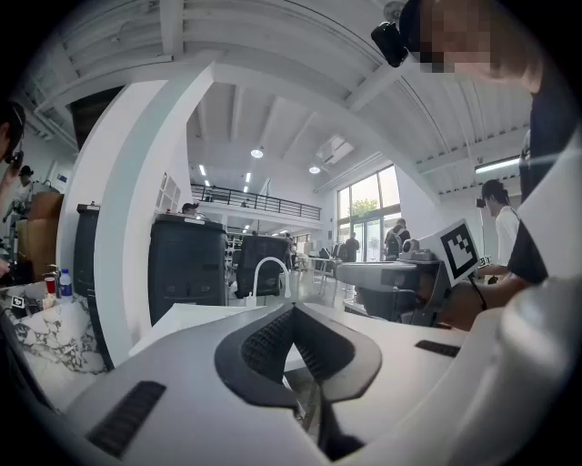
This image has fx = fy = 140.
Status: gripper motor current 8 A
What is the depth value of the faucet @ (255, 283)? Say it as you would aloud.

Seventy-one centimetres.

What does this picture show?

It shows a wide-angle view from my gripper of a busy, white-walled indoor workspace with several people, large dark containers and tall windows.

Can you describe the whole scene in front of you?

I'm looking across a pale surface, with my dark gripper fingers at the bottom of the view, into a large, bright room with a white beamed ceiling and a railed upper level. A person with a device on their head is leaning in at the upper right, and other people are in the background. There are also large dark containers, a curved white faucet-like spout, and a black-and-white square marker.

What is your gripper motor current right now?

My gripper motor current is 8 A.

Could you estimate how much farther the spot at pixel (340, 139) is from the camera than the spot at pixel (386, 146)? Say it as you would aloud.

Two hundred ninety-eight centimetres.

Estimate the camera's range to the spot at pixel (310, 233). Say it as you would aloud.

Seven hundred seventeen centimetres.

